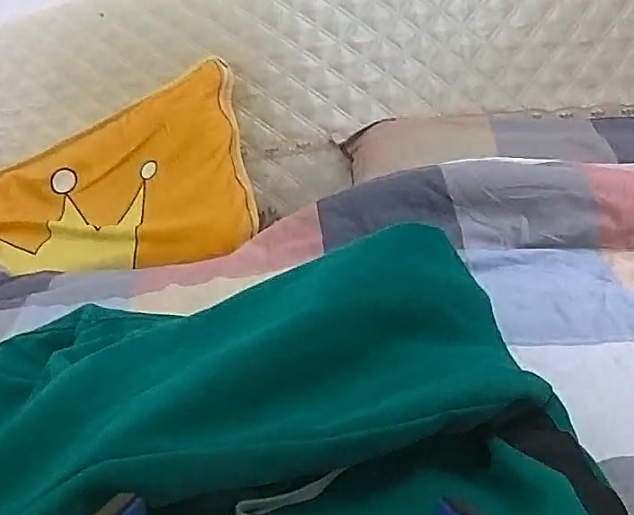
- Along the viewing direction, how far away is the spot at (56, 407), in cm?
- 35.6 centimetres
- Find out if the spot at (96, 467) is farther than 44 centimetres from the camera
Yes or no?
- no
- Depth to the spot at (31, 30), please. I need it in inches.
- 47.7 inches
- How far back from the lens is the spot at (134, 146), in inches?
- 42.3 inches
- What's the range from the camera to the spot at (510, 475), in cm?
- 30.9 centimetres
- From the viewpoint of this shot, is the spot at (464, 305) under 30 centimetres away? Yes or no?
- no
